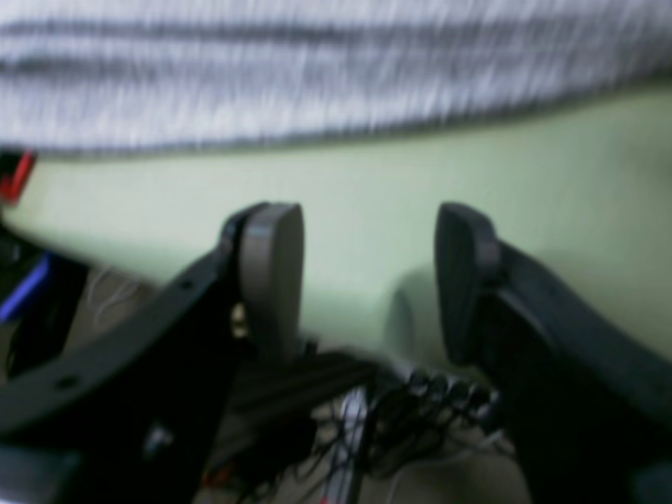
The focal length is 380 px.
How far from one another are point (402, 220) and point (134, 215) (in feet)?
0.61

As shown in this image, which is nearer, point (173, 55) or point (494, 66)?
point (494, 66)

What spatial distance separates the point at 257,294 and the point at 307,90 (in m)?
0.17

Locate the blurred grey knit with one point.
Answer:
(337, 70)

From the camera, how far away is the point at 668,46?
0.493ft

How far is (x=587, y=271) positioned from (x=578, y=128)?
2.61 inches

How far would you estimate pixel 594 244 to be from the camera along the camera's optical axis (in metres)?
0.16

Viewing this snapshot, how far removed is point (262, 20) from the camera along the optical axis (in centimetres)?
22.6

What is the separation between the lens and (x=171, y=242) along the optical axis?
0.830ft

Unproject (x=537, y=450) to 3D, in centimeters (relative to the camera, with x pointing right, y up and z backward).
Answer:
(3.8, -3.8, -7.0)

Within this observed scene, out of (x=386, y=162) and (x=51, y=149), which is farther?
(x=51, y=149)

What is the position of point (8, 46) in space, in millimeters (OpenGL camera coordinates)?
(-244, 153, -301)

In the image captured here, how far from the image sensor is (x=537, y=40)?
0.17 m

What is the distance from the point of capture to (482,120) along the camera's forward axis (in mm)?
186

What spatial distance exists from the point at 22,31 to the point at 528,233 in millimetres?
375

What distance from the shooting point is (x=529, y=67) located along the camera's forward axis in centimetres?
17.3

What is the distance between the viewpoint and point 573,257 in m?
0.16

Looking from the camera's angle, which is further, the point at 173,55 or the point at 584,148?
the point at 173,55
